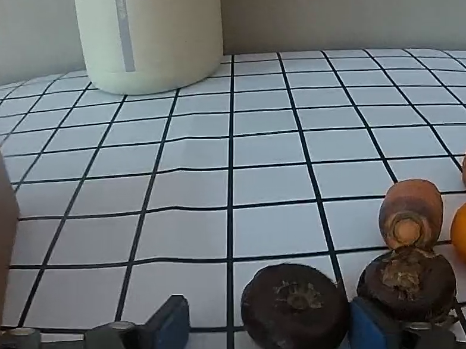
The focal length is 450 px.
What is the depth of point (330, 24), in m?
0.45
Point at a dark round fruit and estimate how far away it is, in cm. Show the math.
Location: (296, 313)
Endpoints: (253, 279), (337, 346)
Apparent size = sqrt((337 - 253)**2 + (346 - 279)**2) = 107 px
Real size ~ 3.8 cm
Depth = focal length * real size / apparent size = 450 * 3.8 / 107 = 16.0 cm
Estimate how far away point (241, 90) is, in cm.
36.6
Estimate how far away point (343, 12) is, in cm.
44.6
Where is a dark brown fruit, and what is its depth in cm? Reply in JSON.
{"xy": [412, 286], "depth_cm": 15.5}
